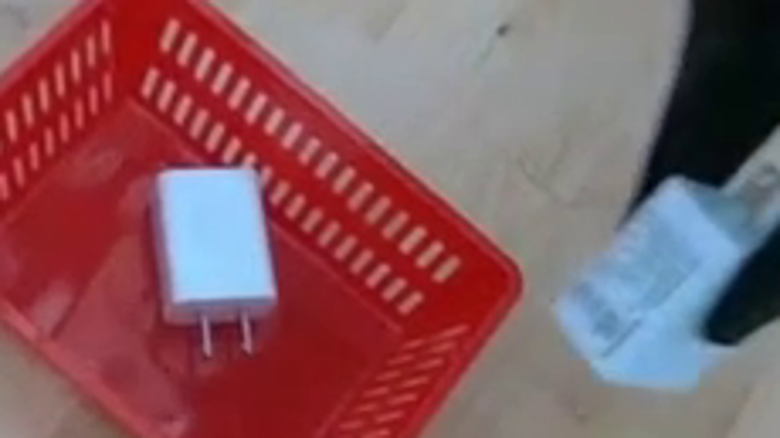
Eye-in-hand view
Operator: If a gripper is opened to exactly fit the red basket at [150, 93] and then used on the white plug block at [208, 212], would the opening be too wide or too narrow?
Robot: Too wide
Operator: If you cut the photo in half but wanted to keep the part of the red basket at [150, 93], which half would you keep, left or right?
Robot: Left
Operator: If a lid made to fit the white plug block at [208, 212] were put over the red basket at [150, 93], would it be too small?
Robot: Yes
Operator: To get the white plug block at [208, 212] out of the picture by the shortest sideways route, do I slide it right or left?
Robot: Left
